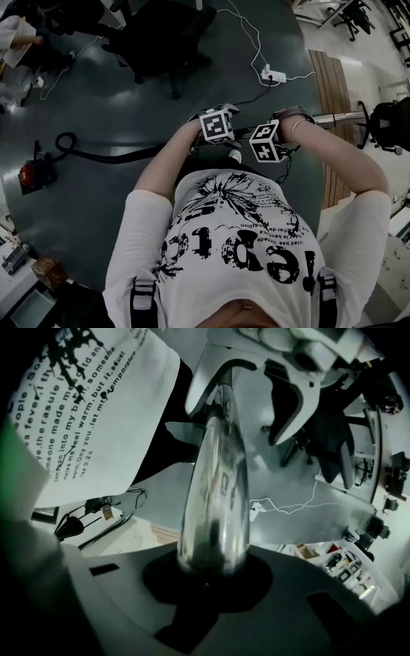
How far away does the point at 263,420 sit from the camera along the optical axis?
74.8cm

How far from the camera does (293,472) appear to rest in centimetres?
84.8

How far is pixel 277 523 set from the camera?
102.2cm

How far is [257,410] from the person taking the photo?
2.401ft

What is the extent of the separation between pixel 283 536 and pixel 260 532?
0.40 meters

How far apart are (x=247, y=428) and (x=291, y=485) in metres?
0.79

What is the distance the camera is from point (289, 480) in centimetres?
87.6

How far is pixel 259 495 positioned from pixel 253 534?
519mm

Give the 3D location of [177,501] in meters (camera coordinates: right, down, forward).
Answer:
(-0.364, 0.131, 1.104)

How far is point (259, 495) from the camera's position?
0.96 m

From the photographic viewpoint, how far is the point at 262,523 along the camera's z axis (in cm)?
104.2

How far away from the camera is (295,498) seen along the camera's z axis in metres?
0.92

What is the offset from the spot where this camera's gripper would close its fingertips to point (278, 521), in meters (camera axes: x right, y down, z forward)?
(0.867, 0.330, 0.910)

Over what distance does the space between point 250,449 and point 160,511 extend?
4.254 feet

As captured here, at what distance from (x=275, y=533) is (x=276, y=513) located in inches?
12.03

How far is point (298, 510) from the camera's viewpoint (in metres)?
0.95

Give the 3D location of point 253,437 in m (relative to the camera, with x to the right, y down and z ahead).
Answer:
(0.432, -0.520, 0.819)

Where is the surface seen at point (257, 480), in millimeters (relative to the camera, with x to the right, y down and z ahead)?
(502, -103, 925)

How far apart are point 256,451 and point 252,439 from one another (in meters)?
0.12

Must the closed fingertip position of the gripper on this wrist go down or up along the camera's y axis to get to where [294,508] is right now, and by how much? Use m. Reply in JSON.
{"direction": "down", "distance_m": 0.162}

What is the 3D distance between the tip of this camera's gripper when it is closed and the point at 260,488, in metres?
1.00
